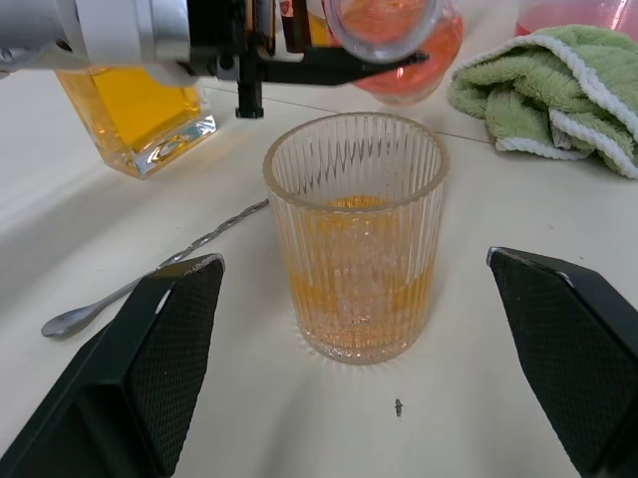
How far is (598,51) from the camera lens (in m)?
0.268

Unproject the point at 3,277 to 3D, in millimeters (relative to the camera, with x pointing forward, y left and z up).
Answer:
(245, 201, -27)

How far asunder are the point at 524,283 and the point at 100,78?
0.290 meters

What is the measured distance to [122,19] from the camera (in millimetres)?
144

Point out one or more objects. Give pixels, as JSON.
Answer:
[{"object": "ribbed glass", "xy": [356, 228]}]

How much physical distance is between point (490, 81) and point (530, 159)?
71mm

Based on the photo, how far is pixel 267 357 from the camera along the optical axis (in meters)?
0.192

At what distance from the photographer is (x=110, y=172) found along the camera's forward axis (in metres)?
0.329

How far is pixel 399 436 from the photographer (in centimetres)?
15.9

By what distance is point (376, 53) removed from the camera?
0.605 ft

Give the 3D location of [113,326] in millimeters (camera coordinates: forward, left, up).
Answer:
(64, 34, -15)

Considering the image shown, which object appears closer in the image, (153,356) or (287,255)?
(153,356)

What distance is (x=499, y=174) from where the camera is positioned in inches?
10.99

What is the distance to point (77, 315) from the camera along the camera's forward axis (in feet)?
0.707

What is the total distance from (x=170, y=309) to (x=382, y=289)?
9.4 centimetres

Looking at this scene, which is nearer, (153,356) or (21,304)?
(153,356)

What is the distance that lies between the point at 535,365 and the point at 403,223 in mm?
62

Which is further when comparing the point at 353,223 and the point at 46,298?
the point at 46,298
